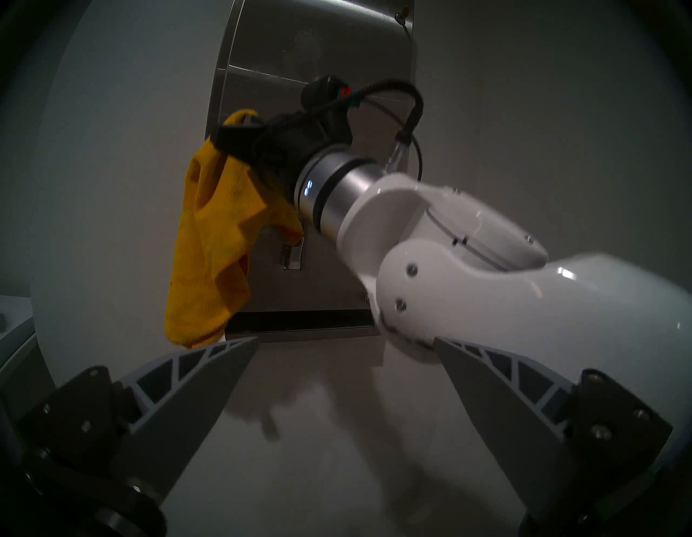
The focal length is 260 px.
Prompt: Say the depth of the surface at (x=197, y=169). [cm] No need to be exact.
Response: roughly 26cm

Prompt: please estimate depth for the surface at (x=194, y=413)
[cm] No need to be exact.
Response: roughly 7cm

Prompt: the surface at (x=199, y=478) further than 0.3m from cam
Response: yes

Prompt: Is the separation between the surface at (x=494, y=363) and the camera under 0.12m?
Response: yes

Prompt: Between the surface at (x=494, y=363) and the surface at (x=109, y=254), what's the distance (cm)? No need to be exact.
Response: roughly 47cm

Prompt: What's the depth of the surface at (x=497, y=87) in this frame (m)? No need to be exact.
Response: roughly 0.55m

